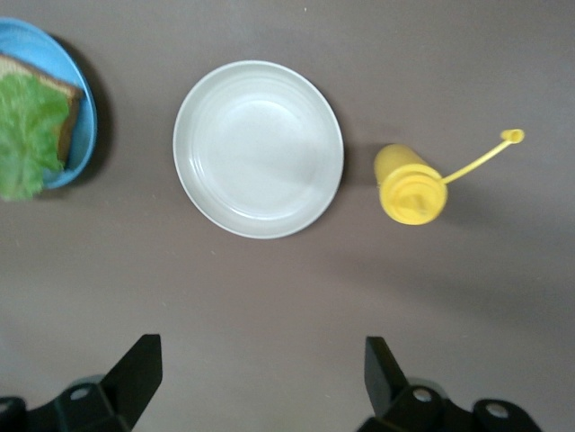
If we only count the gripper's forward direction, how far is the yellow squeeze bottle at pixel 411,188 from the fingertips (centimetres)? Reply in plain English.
Looking down the gripper's axis, the fingertips are behind the yellow squeeze bottle at pixel 411,188 by 9.3 centimetres.

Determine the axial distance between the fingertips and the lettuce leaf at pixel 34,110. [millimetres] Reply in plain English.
The approach depth from the fingertips to the lettuce leaf at pixel 34,110 is about 274 millimetres.

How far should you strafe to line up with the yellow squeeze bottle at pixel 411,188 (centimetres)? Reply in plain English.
Taken left-right from the claw, the yellow squeeze bottle at pixel 411,188 is located 9.9 centimetres to the right.

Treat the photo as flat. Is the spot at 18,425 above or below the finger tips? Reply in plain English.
In the photo, the spot at 18,425 is below the finger tips.

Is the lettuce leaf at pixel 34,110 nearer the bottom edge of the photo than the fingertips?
No.

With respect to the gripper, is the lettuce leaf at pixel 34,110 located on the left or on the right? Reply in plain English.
In the photo, the lettuce leaf at pixel 34,110 is found to the left of the gripper.

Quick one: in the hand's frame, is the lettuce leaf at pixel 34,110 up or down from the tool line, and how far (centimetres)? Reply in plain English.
The up/down move of the end effector in its own frame that lines it up with the lettuce leaf at pixel 34,110 is 15.8 centimetres up.

